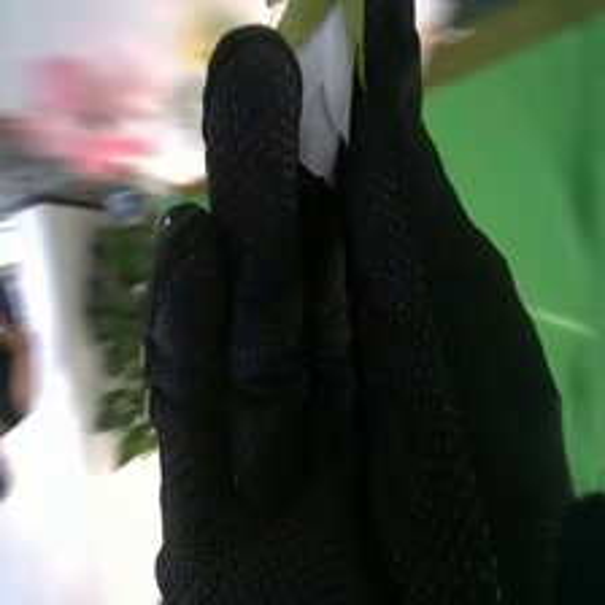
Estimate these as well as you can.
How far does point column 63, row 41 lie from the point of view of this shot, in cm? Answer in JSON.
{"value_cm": 16.6}
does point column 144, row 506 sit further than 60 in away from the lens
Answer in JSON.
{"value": true}
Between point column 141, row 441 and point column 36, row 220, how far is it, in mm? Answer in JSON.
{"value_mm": 1327}
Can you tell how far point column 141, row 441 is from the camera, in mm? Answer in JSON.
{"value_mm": 2833}
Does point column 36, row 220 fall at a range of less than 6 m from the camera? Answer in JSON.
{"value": true}
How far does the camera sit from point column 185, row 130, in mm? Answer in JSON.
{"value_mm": 267}
